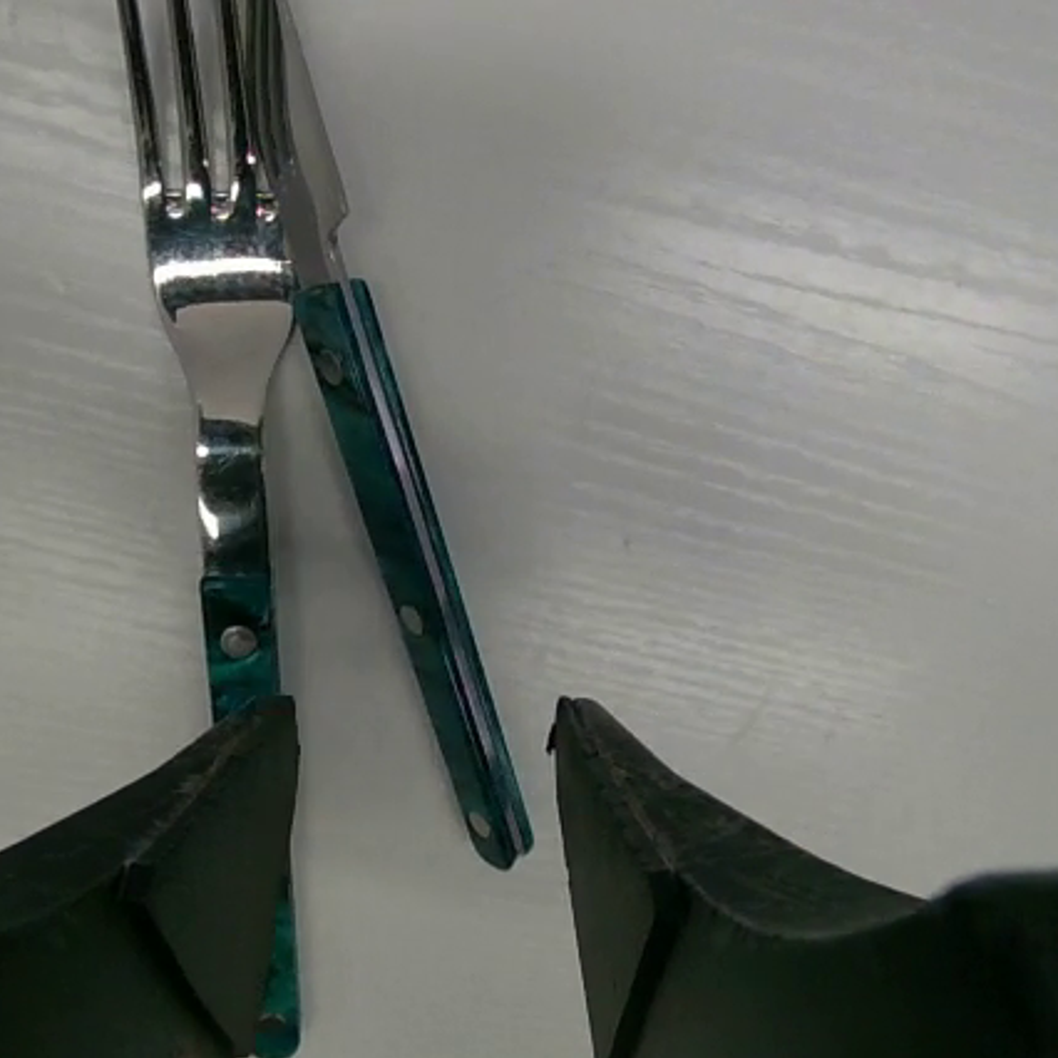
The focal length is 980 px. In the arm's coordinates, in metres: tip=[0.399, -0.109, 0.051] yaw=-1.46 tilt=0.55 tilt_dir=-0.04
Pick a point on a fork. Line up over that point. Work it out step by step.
Fork: at (214, 242)
Going straight down, the gripper lands at: (414, 645)
Gap right in the picture ~ -0.029 m
Gap up in the picture ~ 0.070 m
Picture right, in the arm's axes = (cos(yaw), sin(yaw)) = (cos(-1.46), sin(-1.46)) = (0.111, -0.994)
Picture up, in the arm's axes = (-sin(yaw), cos(yaw)) = (0.994, 0.111)
Move = gap right * picture right + gap up * picture up = -0.029 * (0.111, -0.994) + 0.070 * (0.994, 0.111) = (0.066, 0.037) m
Goal = tip + move = (0.399, -0.109) + (0.066, 0.037) = (0.465, -0.072) m
Distance to move = sqrt(0.066**2 + 0.037**2) = 0.076 m
Lined up before the move (within 0.02 m)? 0.076 >= 0.02, so no
